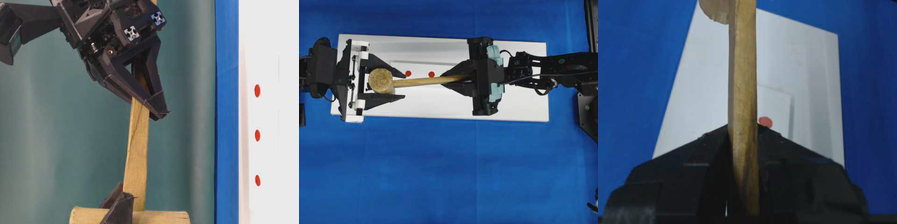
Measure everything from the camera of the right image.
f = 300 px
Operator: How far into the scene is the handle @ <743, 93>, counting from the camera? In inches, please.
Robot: 5.0in.
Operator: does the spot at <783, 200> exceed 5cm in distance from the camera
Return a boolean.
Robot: True
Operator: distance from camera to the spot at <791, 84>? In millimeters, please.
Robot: 399mm.
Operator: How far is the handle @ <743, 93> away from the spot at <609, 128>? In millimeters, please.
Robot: 232mm.
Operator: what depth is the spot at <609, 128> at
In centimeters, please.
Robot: 31.1cm.
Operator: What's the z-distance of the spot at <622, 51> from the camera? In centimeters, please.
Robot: 35.6cm.
